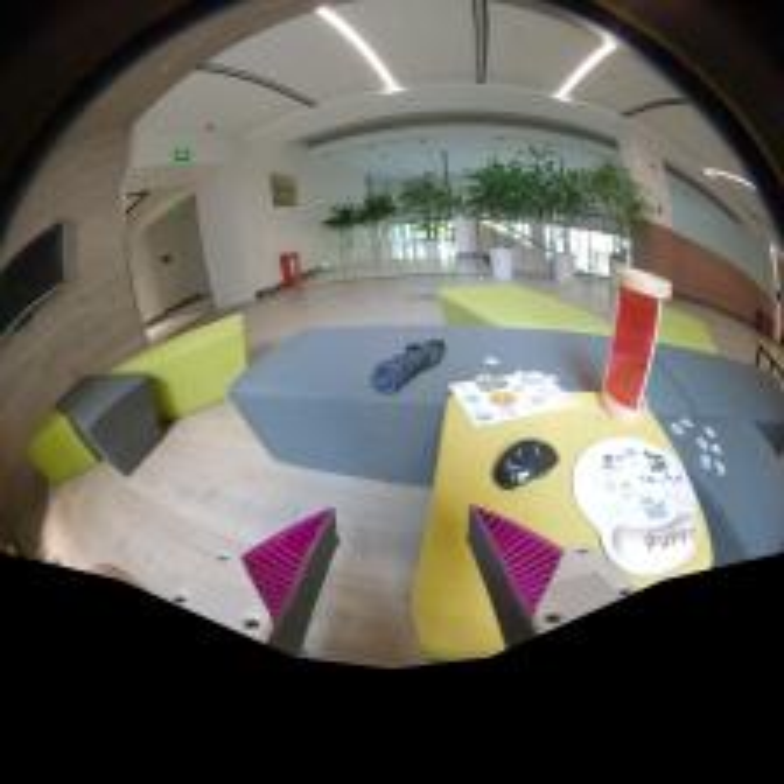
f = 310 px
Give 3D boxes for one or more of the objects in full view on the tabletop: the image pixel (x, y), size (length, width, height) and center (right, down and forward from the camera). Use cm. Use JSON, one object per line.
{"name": "black computer mouse", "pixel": [523, 463], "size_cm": [9.2, 4.9, 3.2], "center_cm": [17.4, 9.6, 37.0]}

